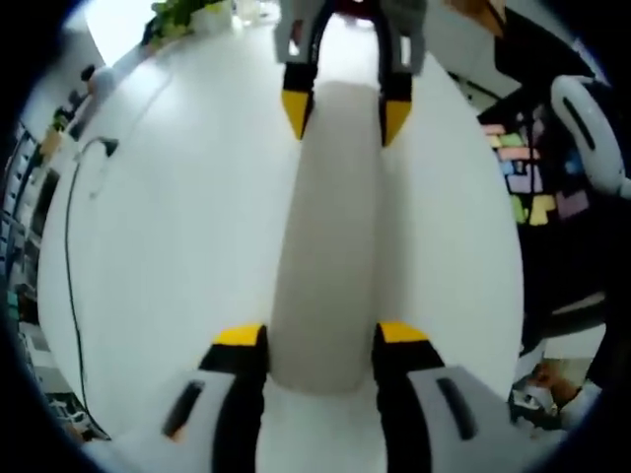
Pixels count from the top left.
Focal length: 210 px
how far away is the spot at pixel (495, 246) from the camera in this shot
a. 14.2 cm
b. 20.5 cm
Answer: a. 14.2 cm
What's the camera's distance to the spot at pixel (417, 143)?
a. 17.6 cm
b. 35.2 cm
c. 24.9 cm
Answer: a. 17.6 cm
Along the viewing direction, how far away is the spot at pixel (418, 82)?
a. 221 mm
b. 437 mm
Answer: a. 221 mm
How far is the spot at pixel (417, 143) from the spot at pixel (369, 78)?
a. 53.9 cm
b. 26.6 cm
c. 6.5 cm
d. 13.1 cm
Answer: d. 13.1 cm
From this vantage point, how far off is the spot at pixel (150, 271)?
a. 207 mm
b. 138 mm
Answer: b. 138 mm
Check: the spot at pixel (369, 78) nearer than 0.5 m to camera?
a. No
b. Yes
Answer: b. Yes
